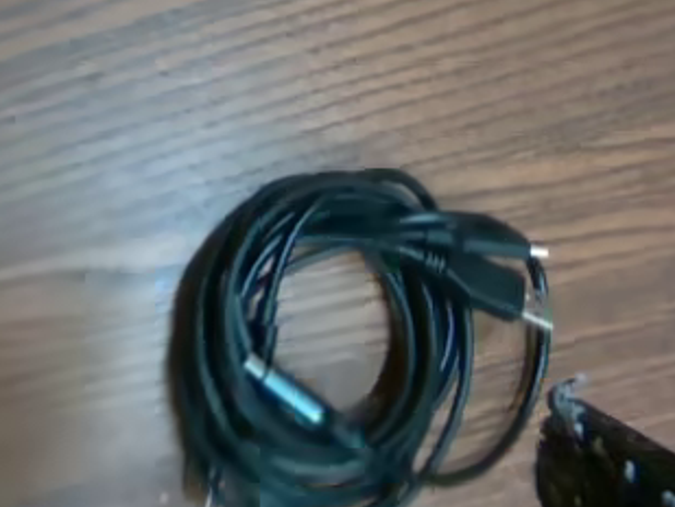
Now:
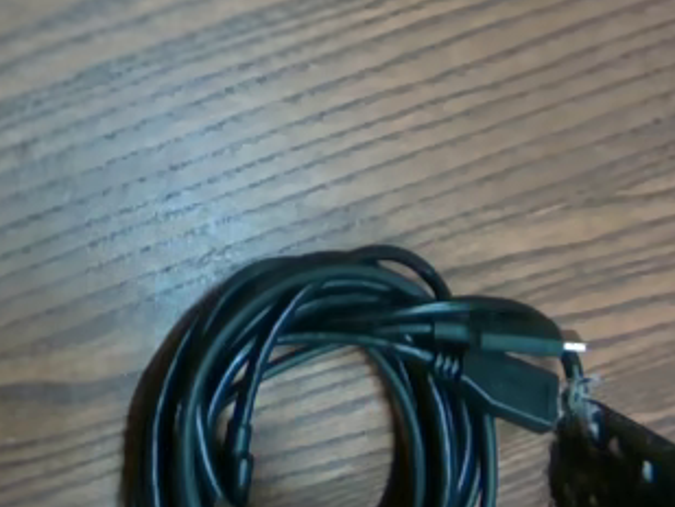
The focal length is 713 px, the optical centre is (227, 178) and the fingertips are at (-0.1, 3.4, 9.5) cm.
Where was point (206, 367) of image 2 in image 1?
[242, 253]
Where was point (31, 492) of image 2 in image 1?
[96, 355]
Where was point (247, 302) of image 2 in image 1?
[275, 206]
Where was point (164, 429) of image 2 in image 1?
[209, 299]
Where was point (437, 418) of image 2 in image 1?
[426, 311]
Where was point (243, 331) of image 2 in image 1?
[271, 229]
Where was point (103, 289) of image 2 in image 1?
[157, 196]
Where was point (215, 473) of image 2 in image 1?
[248, 336]
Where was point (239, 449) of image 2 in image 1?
[266, 320]
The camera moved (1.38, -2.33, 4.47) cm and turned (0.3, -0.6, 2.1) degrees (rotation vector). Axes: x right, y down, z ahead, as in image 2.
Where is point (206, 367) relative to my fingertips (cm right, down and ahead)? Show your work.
In image 1: (242, 253)
Lens distortion: small
Corrected for the turn = (242, 253) rotated by (-0.3, 0.6, -2.1) degrees = (252, 256)
Parallax in y = 256 - 367 = -111 px
Pixels from centre = 256 - 178 = 78 px
Depth = (focal length × move down - pixels from centre × move ahead) / parallax = (713 × (-2.33) - 78 × 4.47) / (-111) = (-1661.29 - 348.66) / (-111) = -2009.95 / (-111) = 18.1 cm
Right of the camera = (x - centre x) × depth / focal length = (206 - 227) × 18.1 / 713 = -0.5 cm
Down from the camera = (y - centre y) × depth / focal length = (367 - 178) × 18.1 / 713 = 4.8 cm
From the fingertips = (right, down, depth) - fingertips = (-0.5, 4.8, 18.1) - (-0.1, 3.4, 9.5) = (-0.4, 1.4, 8.6) cm
Between the fingers? no
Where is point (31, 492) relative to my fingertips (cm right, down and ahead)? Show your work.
In image 1: (96, 355)
Lens distortion: small
Corrected for the turn = (96, 355) rotated by (-0.3, 0.6, -2.1) degrees = (110, 363)
Parallax in y = 363 - 492 = -129 px
Pixels from centre = 363 - 178 = 185 px
Depth = (focal length × move down - pixels from centre × move ahead) / parallax = (713 × (-2.33) - 185 × 4.47) / (-129) = (-1661.29 - 826.95) / (-129) = -2488.24 / (-129) = 19.3 cm
Right of the camera = (x - centre x) × depth / focal length = (31 - 227) × 19.3 / 713 = -5.3 cm
Down from the camera = (y - centre y) × depth / focal length = (492 - 178) × 19.3 / 713 = 8.5 cm
From the fingertips = (right, down, depth) - fingertips = (-5.3, 8.5, 19.3) - (-0.1, 3.4, 9.5) = (-5.2, 5.1, 9.8) cm
Between the fingers? no
